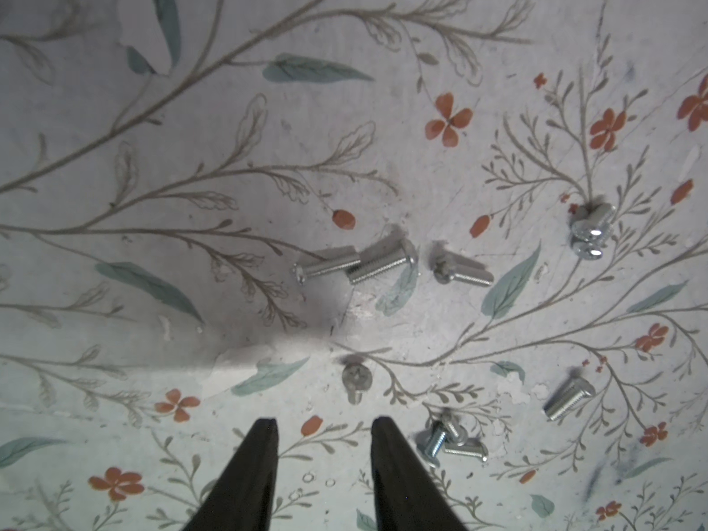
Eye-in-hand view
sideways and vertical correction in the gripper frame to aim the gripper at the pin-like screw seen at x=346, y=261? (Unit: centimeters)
right by 0.5 centimeters, then up by 4.3 centimeters
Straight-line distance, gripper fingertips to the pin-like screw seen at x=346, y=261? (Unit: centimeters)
~5.2 centimeters
